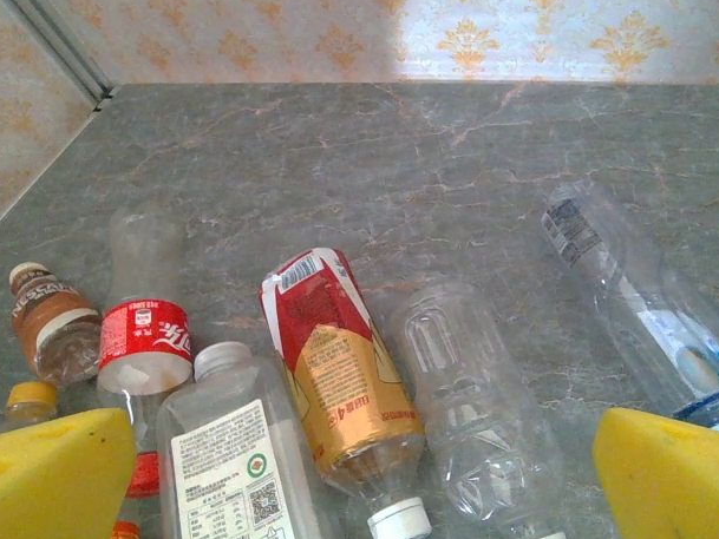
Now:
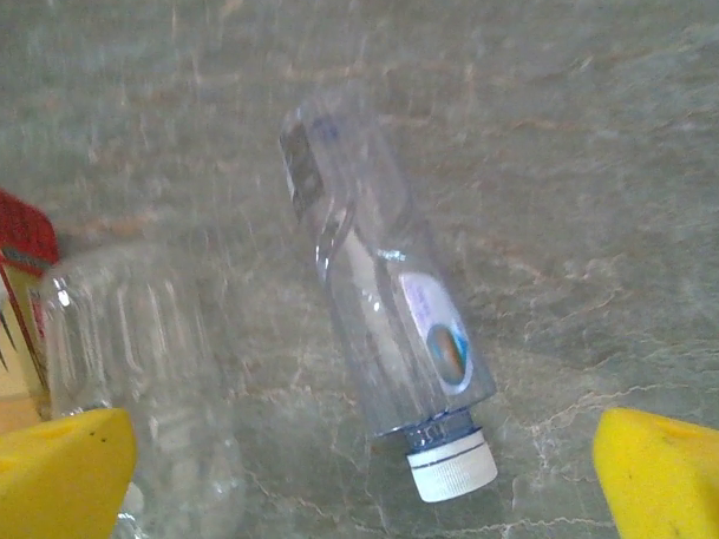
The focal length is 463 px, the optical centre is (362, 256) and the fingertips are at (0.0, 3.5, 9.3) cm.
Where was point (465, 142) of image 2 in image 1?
[668, 217]
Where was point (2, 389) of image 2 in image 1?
[384, 377]
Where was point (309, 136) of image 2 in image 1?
[577, 207]
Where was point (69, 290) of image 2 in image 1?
[424, 308]
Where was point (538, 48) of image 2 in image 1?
[712, 151]
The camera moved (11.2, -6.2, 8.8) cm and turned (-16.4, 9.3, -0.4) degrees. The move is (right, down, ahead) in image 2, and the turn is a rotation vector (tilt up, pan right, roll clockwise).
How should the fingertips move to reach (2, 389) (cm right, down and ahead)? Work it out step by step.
Same point in image 1: (384, 377)
Lens distortion: small
Corrected for the turn = (384, 377) rotated by (16.4, -9.3, 0.4) degrees = (308, 242)
Disparity in x = 308 - 2 = 306 px
Pixels from centre = 308 - 362 = -54 px
Depth = (focal length * move right - pixels from centre * move ahead) / disparity = (463 * 11.2 - (-54) * 8.8) / 306 = (5185.6 - (-475.2)) / 306 = 5660.8 / 306 = 18.5 cm
Right of the camera ≈ -14.6 cm
Down from the camera ≈ 5.4 cm
From the fingertips = (right, down, depth) - fingertips = (-14.6, 5.4, 18.5) - (0.0, 3.5, 9.3) = (-14.6, 1.9, 9.2) cm
Is that point where the fingertips would close? no
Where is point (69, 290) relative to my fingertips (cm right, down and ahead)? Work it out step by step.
Same point in image 1: (424, 308)
Lens distortion: small
Corrected for the turn = (424, 308) rotated by (16.4, -9.3, 0.4) degrees = (348, 174)
Disparity in x = 348 - 69 = 279 px
Pixels from centre = 348 - 362 = -14 px
Depth = (focal length * move right - pixels from centre * move ahead) / disparity = (463 * 11.2 - (-14) * 8.8) / 279 = (5185.6 - (-123.2)) / 279 = 5308.8 / 279 = 19.0 cm
Right of the camera ≈ -12.2 cm
Down from the camera ≈ 1.4 cm
From the fingertips = (right, down, depth) - fingertips = (-12.2, 1.4, 19.0) - (0.0, 3.5, 9.3) = (-12.2, -2.1, 9.7) cm
Is that point where the fingertips would close? no
